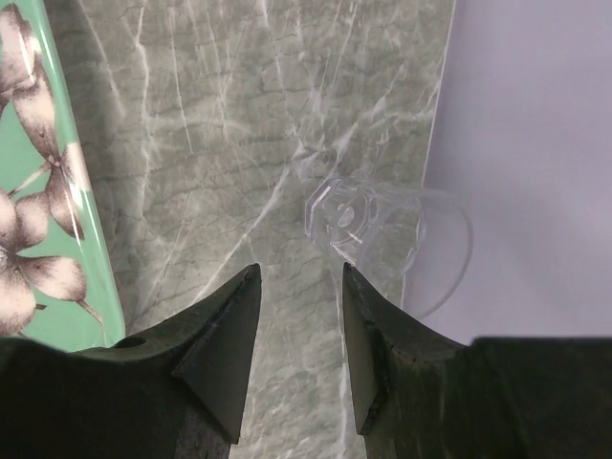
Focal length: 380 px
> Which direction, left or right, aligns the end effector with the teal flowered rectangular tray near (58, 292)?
Pretty sure it's left.
